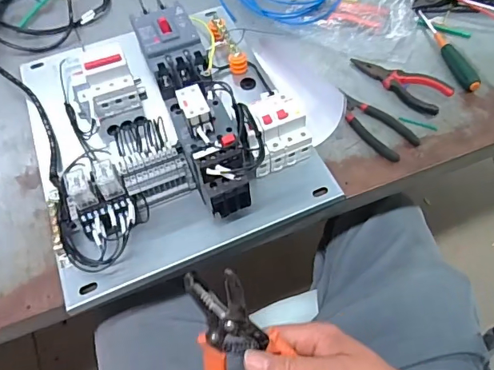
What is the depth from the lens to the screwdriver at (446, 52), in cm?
67.4
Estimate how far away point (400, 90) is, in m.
0.629
